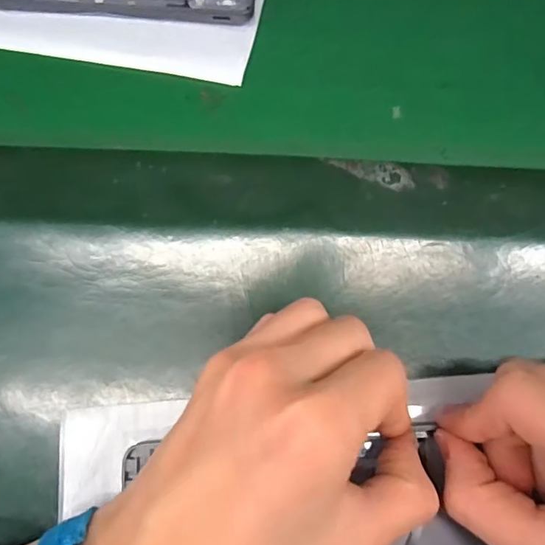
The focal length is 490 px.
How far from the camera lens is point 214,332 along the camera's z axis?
23.3cm

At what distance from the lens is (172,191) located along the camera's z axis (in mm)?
240

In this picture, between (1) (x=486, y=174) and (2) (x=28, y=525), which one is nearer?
(2) (x=28, y=525)

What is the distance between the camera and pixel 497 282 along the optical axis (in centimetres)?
23.6

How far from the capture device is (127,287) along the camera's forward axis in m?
0.231

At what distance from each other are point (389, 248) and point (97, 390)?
0.149 metres

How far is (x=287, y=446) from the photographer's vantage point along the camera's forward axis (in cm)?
14.7

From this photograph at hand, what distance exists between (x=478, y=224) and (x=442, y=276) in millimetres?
32

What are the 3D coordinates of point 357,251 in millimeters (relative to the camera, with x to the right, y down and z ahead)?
(40, -11, 237)

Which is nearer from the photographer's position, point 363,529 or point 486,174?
point 363,529

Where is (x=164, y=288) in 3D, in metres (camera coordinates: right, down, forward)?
(-0.051, 0.007, 0.233)

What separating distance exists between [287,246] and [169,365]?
78mm

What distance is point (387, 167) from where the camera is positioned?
0.805 feet

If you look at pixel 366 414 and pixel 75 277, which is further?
pixel 75 277

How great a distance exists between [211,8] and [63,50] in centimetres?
8.7

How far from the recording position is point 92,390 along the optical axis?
0.732 feet

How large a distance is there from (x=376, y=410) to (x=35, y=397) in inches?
5.93

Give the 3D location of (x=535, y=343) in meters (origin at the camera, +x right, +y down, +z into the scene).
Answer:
(0.121, 0.032, 0.232)

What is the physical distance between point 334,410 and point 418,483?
63 mm

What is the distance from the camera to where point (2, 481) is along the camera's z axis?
214 mm

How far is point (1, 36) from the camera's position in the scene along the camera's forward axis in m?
0.269

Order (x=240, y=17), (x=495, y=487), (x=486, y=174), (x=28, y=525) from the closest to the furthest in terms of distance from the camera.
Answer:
1. (x=495, y=487)
2. (x=28, y=525)
3. (x=486, y=174)
4. (x=240, y=17)

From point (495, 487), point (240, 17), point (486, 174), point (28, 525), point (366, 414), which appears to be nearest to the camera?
point (366, 414)
